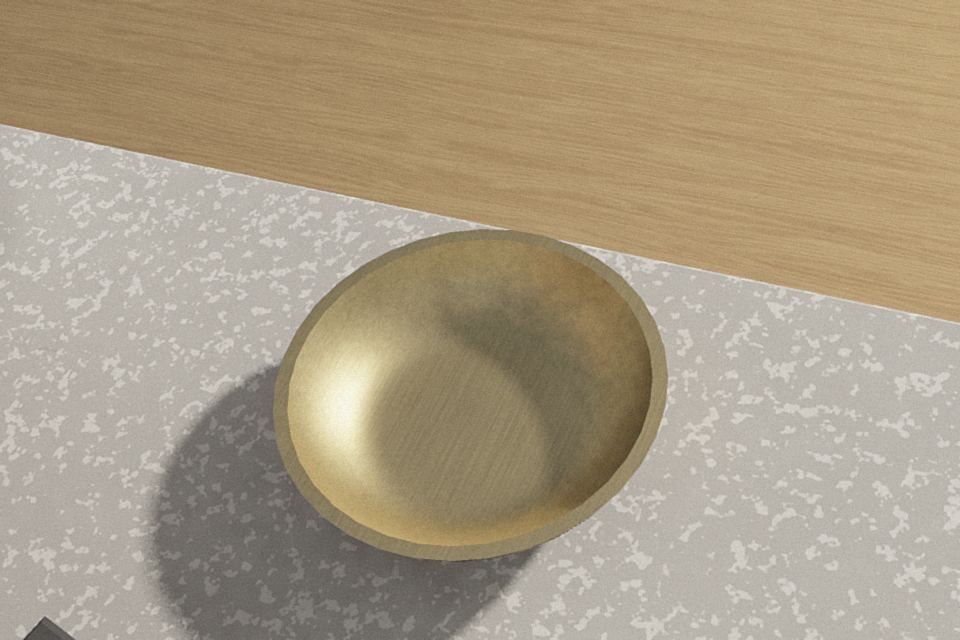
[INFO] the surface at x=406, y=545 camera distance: 253 mm
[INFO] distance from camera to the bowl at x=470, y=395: 289 mm
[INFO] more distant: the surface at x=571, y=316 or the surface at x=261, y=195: The surface at x=261, y=195
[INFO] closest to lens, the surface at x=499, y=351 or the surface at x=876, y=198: The surface at x=499, y=351
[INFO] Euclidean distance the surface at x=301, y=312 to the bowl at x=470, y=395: 49 mm
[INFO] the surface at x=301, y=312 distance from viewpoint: 314 mm
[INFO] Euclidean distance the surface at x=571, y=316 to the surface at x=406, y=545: 66 mm
